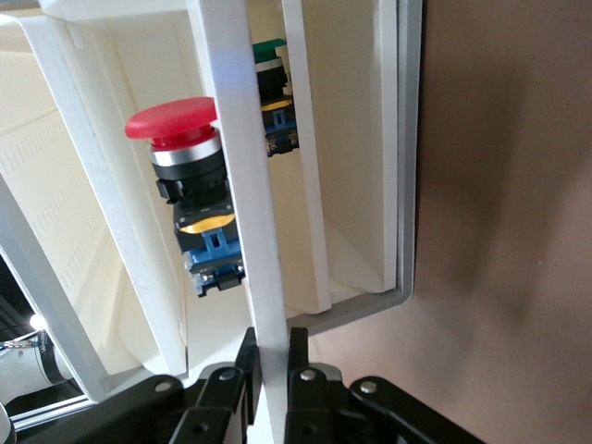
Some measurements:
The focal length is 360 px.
Q1. Give me the range from the camera to the green-capped button. Roughly is fine.
A1. The green-capped button sits about 25 cm away.

Q2. What distance separates pixel (273, 92) from the camera? Roughly is fine.
A2. Somewhere near 25 cm.

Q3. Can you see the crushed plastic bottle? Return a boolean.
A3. false

